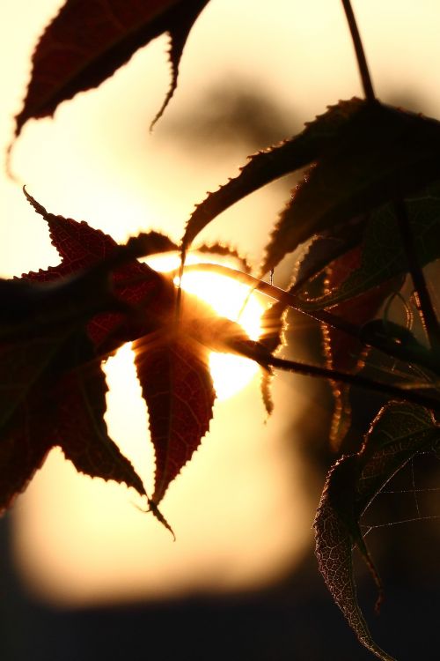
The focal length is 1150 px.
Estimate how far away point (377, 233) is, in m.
0.308
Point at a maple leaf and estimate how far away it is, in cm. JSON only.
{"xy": [152, 345], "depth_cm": 34.1}
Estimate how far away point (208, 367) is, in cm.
34.3
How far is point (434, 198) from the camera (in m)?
0.308
